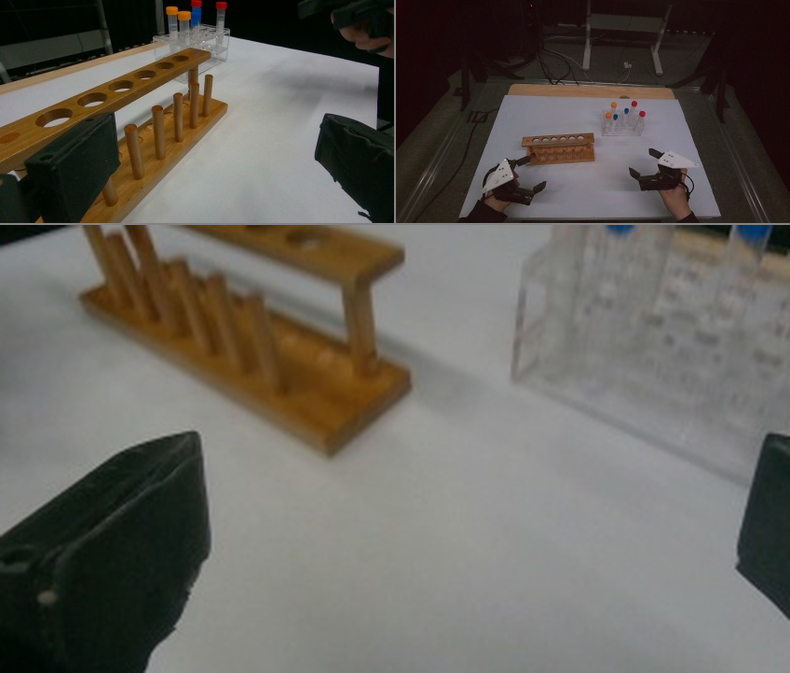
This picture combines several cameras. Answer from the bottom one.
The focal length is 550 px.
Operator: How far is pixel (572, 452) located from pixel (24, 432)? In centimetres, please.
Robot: Estimated: 29.1 centimetres.
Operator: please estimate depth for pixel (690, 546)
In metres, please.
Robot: 0.227 metres from the camera.
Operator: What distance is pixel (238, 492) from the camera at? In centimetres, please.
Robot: Its depth is about 26.4 centimetres.
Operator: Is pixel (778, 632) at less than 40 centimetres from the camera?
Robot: Yes.
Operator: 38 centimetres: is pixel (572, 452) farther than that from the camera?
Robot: No.
